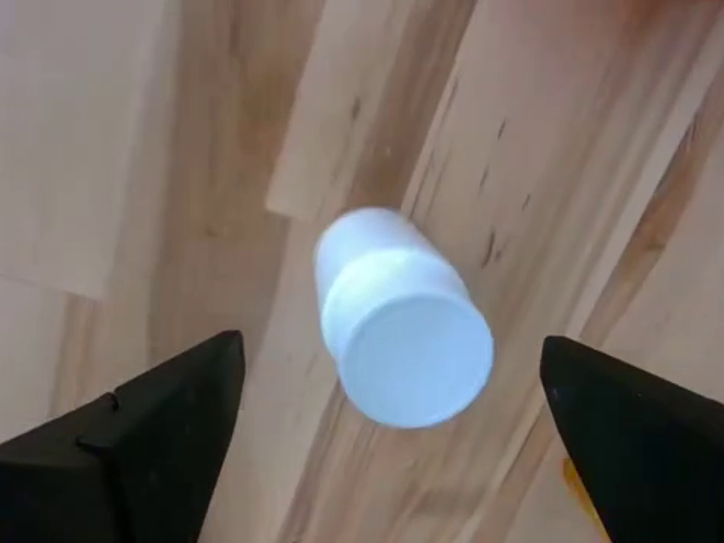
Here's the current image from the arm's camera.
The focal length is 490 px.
1. From the camera's point of view, is point (377, 127) or the white bottle located at (401, 319) farther away?
Point (377, 127).
2. What's the distance to point (714, 95) from the camera position?
Roughly 16.9 cm.
3. Checking: how far is point (46, 439) from my camera right now?
Roughly 6.0 cm.
